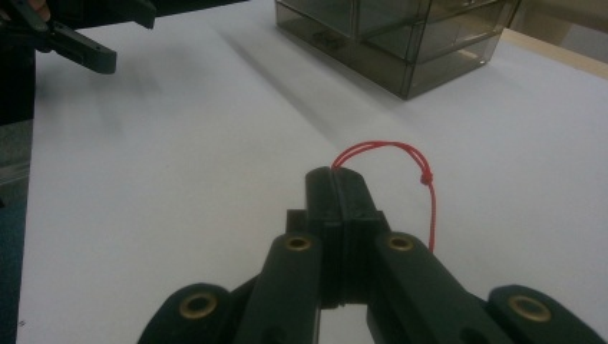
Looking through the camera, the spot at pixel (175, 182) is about 223mm away.
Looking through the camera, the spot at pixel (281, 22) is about 409mm away.
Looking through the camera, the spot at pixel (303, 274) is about 61mm away.
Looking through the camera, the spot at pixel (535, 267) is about 177mm away.
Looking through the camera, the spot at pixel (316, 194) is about 95mm away.
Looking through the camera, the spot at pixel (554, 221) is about 198mm away.
